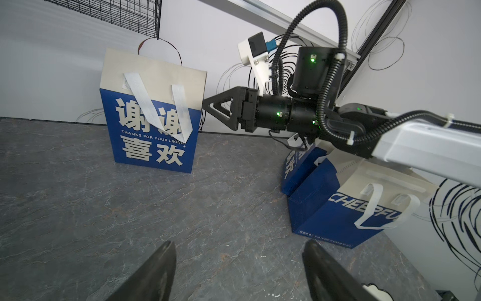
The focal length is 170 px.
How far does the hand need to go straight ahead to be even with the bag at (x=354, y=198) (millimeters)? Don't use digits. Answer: two hundred twenty-eight millimetres
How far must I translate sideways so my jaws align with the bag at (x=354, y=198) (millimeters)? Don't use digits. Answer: right: two hundred fifty-nine millimetres
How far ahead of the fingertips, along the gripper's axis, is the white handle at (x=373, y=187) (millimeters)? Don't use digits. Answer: two hundred twenty-three millimetres
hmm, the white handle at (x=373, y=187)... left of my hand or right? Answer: right
